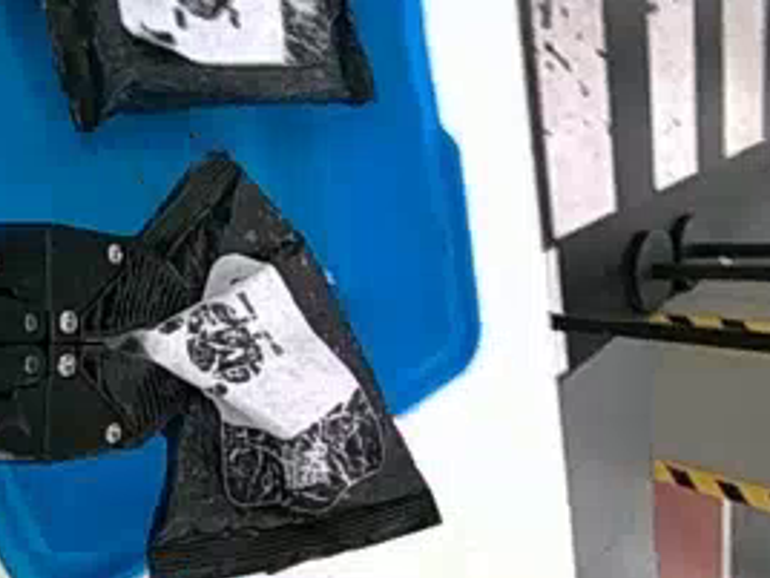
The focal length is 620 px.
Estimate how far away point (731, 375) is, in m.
2.229
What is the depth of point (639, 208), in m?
2.288
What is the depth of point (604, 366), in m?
2.217
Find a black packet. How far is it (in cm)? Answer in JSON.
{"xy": [124, 76], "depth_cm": 23.2}
